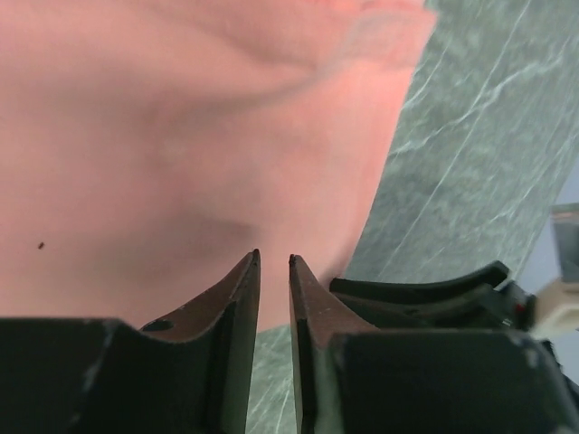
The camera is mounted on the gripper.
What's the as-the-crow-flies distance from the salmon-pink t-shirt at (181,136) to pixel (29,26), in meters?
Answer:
about 0.065 meters
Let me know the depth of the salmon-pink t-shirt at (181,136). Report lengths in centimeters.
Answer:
about 16.5 centimeters
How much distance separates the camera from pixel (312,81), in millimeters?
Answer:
about 197 millimeters
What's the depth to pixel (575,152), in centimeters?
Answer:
about 57.5 centimeters
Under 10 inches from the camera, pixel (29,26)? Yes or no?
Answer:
yes
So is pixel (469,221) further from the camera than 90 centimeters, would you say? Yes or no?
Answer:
no
